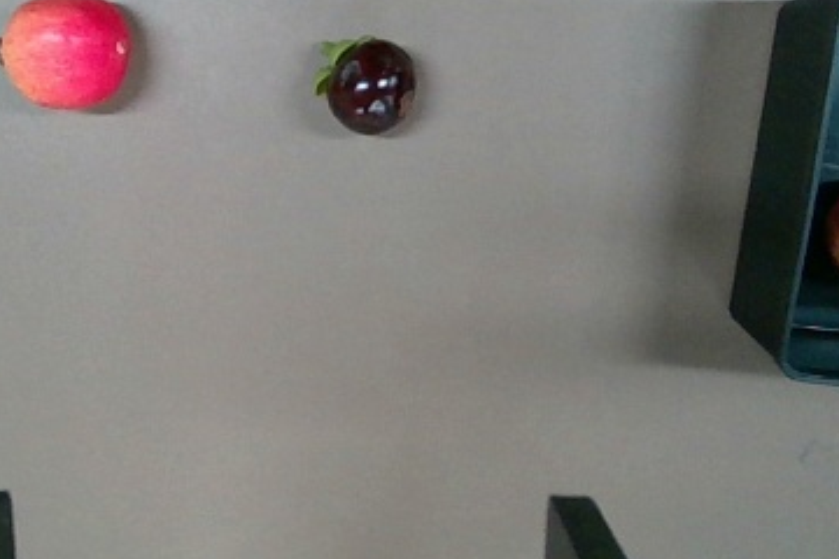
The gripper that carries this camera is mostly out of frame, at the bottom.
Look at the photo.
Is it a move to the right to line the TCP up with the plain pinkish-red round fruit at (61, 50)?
no

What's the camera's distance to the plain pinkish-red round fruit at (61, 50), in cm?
55.4

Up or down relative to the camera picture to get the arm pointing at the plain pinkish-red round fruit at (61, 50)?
up

